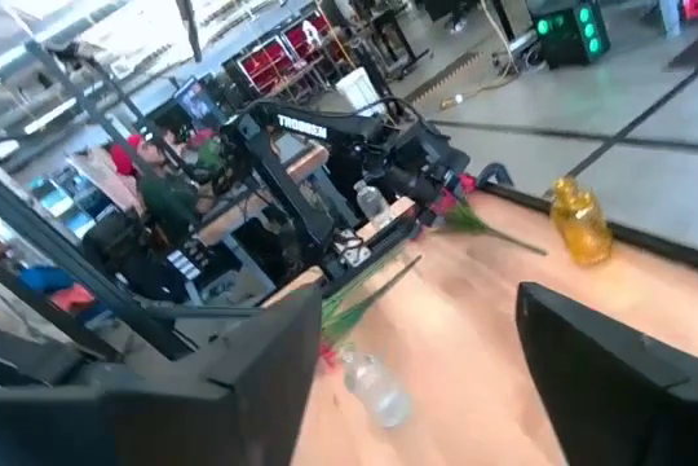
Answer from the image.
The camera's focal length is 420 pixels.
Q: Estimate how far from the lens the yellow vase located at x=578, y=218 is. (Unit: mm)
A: 574 mm.
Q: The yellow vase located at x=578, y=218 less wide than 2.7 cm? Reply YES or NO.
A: NO.
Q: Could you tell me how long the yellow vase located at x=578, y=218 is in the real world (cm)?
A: 13.1 cm.
